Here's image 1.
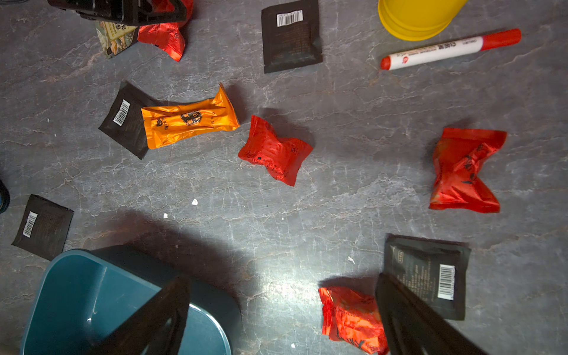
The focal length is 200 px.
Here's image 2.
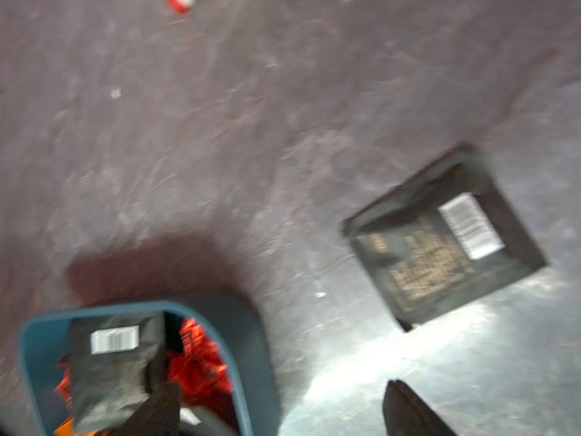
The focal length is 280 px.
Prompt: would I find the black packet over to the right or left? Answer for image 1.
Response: right

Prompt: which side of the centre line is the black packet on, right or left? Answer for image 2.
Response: right

